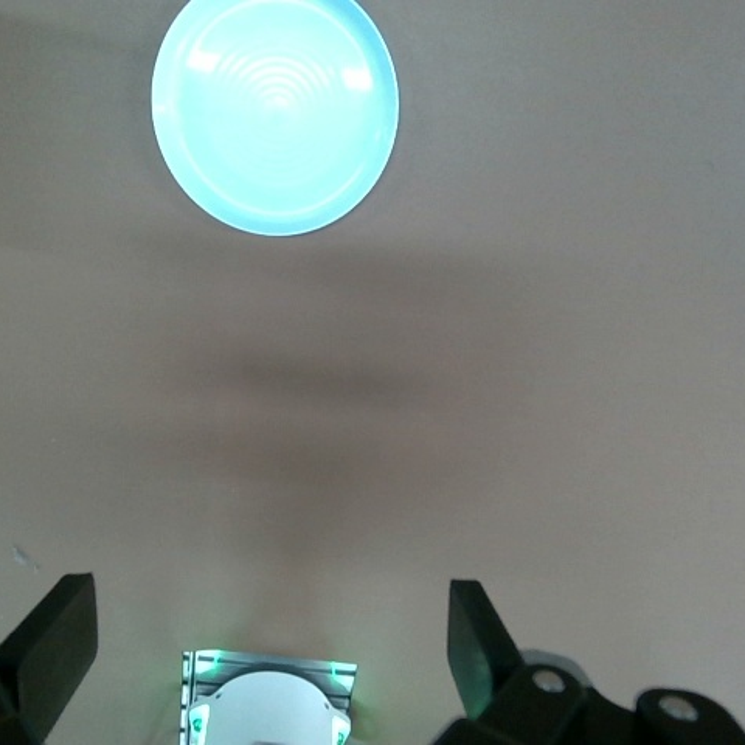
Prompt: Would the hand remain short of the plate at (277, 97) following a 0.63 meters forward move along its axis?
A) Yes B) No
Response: B)

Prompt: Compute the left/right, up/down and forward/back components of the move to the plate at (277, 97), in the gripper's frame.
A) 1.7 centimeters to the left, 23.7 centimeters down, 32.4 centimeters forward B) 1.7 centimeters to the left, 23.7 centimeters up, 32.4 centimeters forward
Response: B)

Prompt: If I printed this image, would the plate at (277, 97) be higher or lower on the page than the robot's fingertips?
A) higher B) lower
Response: A)

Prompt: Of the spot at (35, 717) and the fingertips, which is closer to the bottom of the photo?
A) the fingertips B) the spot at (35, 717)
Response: B)

